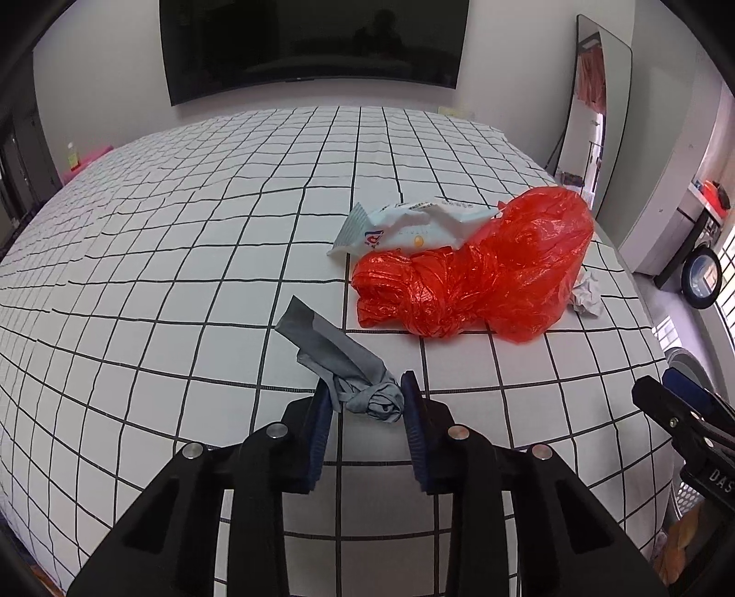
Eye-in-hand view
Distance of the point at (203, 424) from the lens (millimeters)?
It's about 126 millimeters away.
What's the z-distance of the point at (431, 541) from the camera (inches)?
Maybe 3.8 inches.
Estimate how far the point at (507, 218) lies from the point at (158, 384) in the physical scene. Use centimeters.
Roughly 23.7 centimeters in a straight line.
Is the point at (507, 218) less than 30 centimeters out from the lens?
yes
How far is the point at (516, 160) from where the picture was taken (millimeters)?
Somewhere near 367 millimeters.
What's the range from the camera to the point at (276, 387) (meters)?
About 0.144 meters from the camera.
